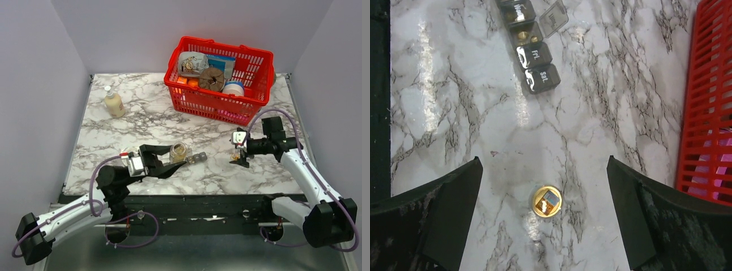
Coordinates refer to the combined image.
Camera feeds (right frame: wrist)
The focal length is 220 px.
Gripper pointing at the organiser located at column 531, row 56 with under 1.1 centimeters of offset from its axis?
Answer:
no
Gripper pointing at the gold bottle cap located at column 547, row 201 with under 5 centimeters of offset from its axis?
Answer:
no
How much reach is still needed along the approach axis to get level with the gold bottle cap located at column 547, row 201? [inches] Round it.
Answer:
1 inch
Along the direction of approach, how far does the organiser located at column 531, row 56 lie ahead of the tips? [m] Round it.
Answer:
0.16 meters
